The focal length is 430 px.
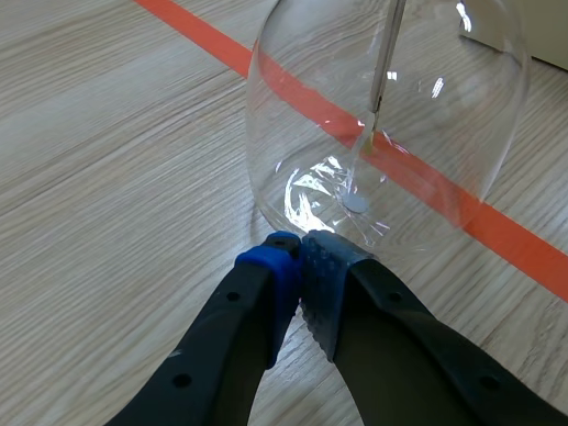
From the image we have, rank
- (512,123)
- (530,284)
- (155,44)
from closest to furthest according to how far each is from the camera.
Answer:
(530,284)
(512,123)
(155,44)

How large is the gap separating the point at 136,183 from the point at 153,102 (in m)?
0.06

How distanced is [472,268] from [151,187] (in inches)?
5.70

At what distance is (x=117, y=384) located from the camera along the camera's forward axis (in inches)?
5.73

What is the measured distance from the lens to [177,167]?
0.688 feet

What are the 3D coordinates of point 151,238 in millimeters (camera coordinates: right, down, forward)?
(-57, 11, 184)

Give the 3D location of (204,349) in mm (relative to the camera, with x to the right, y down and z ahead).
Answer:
(-13, 23, 71)

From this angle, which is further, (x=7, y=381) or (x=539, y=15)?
(x=539, y=15)

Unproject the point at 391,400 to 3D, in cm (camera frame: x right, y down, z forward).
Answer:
(2.1, 3.6, 8.3)

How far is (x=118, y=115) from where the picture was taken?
235mm

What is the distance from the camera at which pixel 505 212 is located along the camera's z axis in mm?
190

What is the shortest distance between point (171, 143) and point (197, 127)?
0.053 ft

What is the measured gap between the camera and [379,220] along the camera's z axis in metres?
0.18

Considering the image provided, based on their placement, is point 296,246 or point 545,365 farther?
point 545,365

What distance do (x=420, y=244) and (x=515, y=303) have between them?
0.134 ft

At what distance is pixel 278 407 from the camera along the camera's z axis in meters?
0.14

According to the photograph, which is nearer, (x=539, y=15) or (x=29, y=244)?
(x=29, y=244)

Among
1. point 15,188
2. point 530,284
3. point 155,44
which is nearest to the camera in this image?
point 530,284

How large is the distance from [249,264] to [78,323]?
0.09 m

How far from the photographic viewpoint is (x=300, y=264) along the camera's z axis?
0.12 metres

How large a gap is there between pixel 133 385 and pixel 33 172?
0.12 meters

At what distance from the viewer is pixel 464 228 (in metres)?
0.18

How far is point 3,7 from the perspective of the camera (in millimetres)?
312
